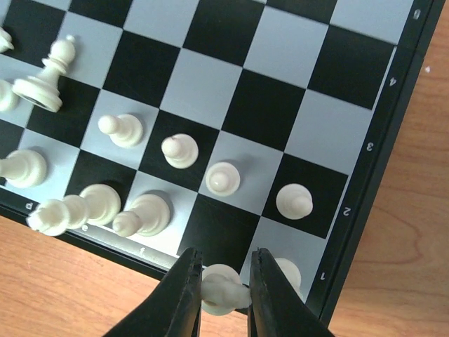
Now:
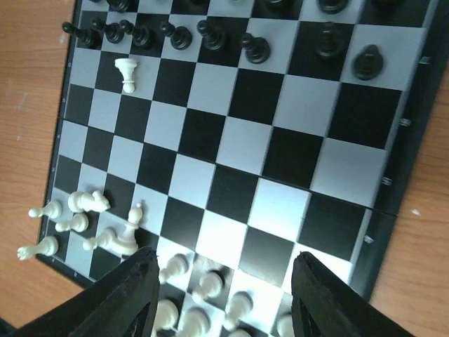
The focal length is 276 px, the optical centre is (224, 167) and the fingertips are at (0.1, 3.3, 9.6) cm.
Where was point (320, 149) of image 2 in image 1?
out of view
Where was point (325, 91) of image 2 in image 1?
out of view
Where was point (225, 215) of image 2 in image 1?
[212, 56]
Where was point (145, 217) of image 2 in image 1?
[79, 61]
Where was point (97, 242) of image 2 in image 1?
out of view
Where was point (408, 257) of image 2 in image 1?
[418, 119]
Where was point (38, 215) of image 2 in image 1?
out of view
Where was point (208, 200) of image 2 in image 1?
[187, 34]
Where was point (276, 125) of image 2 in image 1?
out of view
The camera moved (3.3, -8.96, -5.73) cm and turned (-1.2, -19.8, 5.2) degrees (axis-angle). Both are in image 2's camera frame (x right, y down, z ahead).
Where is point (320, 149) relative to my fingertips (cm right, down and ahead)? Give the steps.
Same point in image 1: out of view, so can't triangulate
Depth by eye ≈ 15.8 cm
Right of the camera = (x - centre x) · depth / focal length = (320 - 224) · 15.8 / 276 = 5.5 cm
Down from the camera = (y - centre y) · depth / focal length = (149 - 167) · 15.8 / 276 = -1.0 cm
Offset = (right, down, depth) - fingertips = (5.5, -1.0, 15.8) - (0.1, 3.3, 9.6) = (5.4, -4.3, 6.2) cm
Between the fingers? no
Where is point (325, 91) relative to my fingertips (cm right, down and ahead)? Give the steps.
Same point in image 1: out of view, so can't triangulate
Depth by eye ≈ 15.6 cm
Right of the camera = (x - centre x) · depth / focal length = (325 - 224) · 15.6 / 276 = 5.7 cm
Down from the camera = (y - centre y) · depth / focal length = (91 - 167) · 15.6 / 276 = -4.3 cm
Offset = (right, down, depth) - fingertips = (5.7, -4.3, 15.6) - (0.1, 3.3, 9.6) = (5.6, -7.6, 6.0) cm
Between the fingers? no
